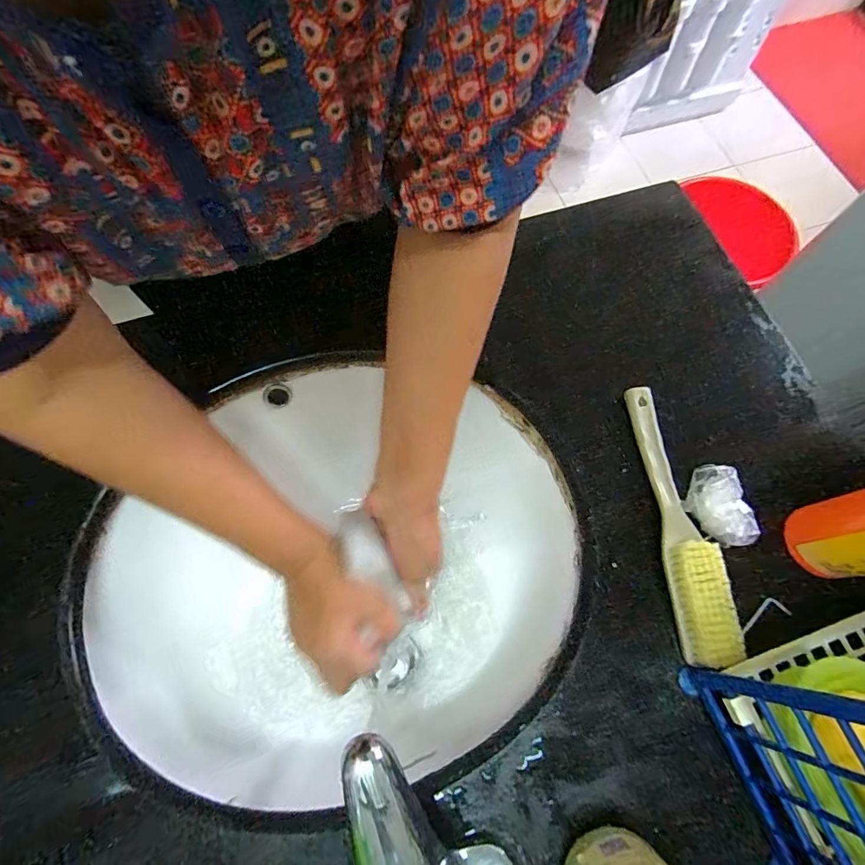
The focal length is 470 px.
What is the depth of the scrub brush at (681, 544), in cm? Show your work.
Opposite edges: (648, 387), (719, 668)
True span across the view ~ 23.5 cm
Span in pixels = sqrt((719 - 648)**2 + (668 - 387)**2) = 290 px
Depth = focal length * true span / span in pixels = 470 * 23.5 / 290 = 38.1 cm
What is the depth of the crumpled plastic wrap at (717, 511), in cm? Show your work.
Opposite edges: (701, 466), (735, 548)
True span across the view ~ 6.8 cm
Span in pixels = sqrt((735 - 701)**2 + (548 - 466)**2) = 89 px
Depth = focal length * true span / span in pixels = 470 * 6.8 / 89 = 35.9 cm
